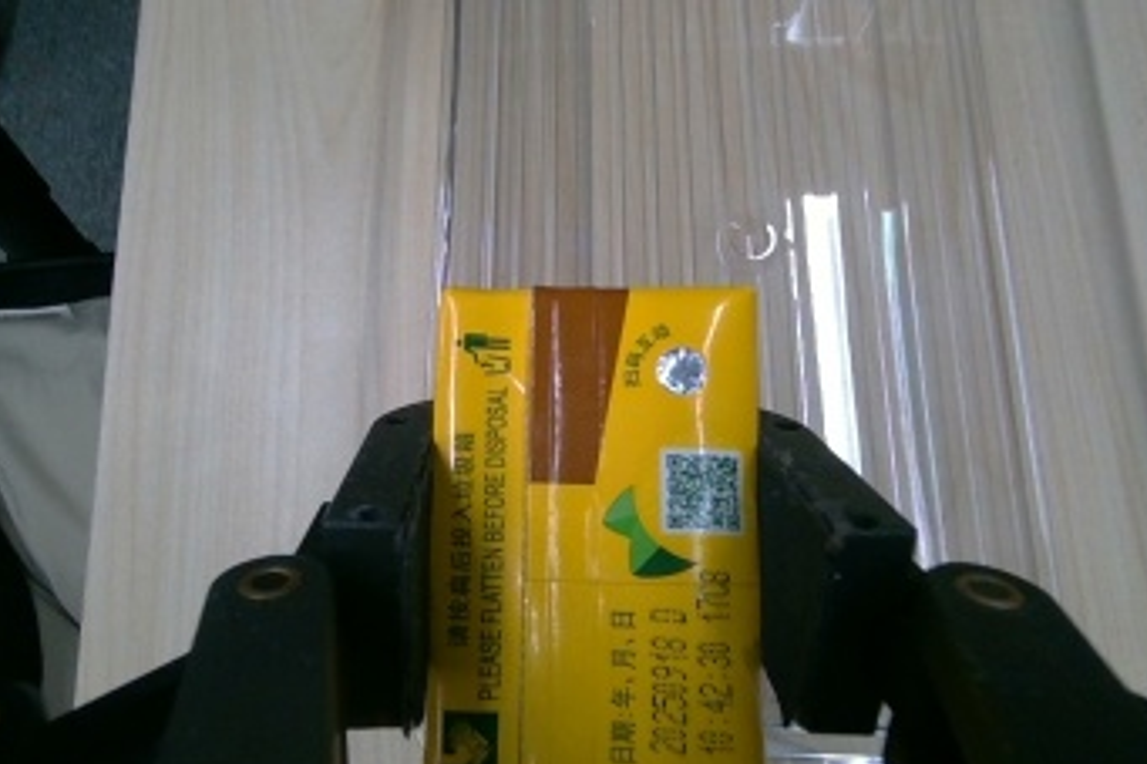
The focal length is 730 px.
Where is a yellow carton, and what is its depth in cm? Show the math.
Pixel: (593, 695)
Endpoints: (435, 548), (755, 548)
Size in pixels = 755 - 435 = 320 px
Actual size ≈ 3.3 cm
Depth = focal length × actual size / size in pixels = 730 × 3.3 / 320 = 7.5 cm
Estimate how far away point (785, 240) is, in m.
0.216
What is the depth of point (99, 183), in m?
0.973
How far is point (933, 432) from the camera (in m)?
0.201
